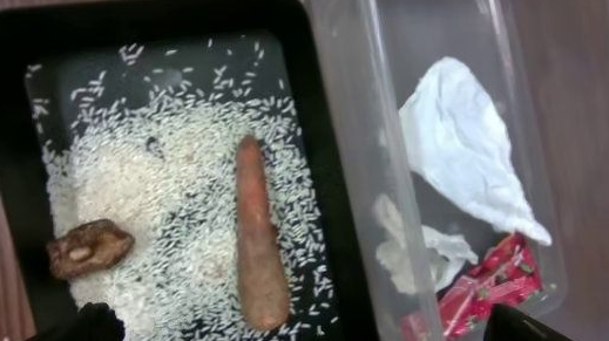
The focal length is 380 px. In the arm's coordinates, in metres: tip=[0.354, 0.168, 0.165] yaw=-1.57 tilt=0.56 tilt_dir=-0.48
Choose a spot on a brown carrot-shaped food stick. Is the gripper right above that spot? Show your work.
Brown carrot-shaped food stick: pixel (262, 280)
Spot straight below the gripper: (231, 247)
Offset right in the picture ≈ 0.017 m
Offset up in the picture ≈ -0.018 m
Picture right, in the arm's axes = (cos(yaw), sin(yaw)) = (cos(-1.57), sin(-1.57)) = (0.001, -1.000)
Picture up, in the arm's axes = (-sin(yaw), cos(yaw)) = (1.000, 0.001)
Move = offset right × picture right + offset up × picture up = 0.017 × (0.001, -1.000) + (-0.018) × (1.000, 0.001) = (-0.018, -0.017) m
New position = tip + move = (0.354, 0.168) + (-0.018, -0.017) = (0.336, 0.151) m
Distance to move = √((-0.018)² + (-0.017)²) = 0.025 m
Lined up (within 0.02 m)? 0.025 ≥ 0.02, so no
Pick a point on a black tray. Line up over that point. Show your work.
Black tray: pixel (19, 36)
Spot straight below the gripper: (231, 247)
Offset right in the picture ≈ -0.124 m
Offset up in the picture ≈ 0.123 m
Picture right, in the arm's axes = (cos(yaw), sin(yaw)) = (cos(-1.57), sin(-1.57)) = (0.001, -1.000)
Picture up, in the arm's axes = (-sin(yaw), cos(yaw)) = (1.000, 0.001)
Move = offset right × picture right + offset up × picture up = -0.124 × (0.001, -1.000) + 0.123 × (1.000, 0.001) = (0.123, 0.124) m
New position = tip + move = (0.354, 0.168) + (0.123, 0.124) = (0.477, 0.292) m
Distance to move = √(0.123² + 0.124²) = 0.175 m
Lined up to begin with (within 0.02 m)? 0.175 ≥ 0.02, so no
